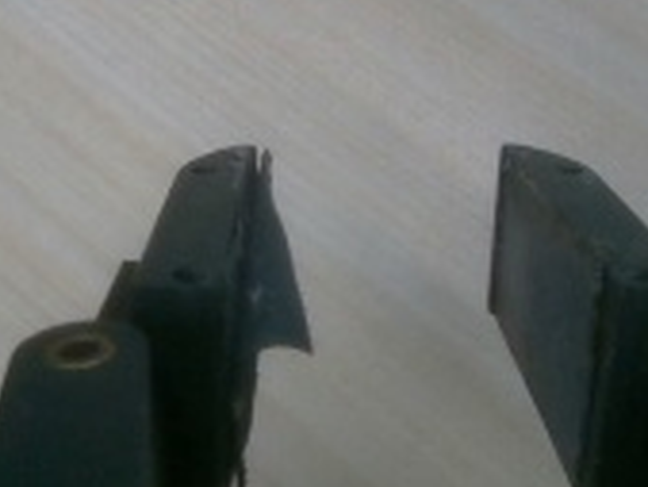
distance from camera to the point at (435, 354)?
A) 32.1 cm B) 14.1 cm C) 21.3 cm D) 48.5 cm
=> B
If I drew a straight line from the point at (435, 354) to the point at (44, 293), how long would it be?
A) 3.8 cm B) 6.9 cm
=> B
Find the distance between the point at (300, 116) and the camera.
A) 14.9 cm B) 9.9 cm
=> A
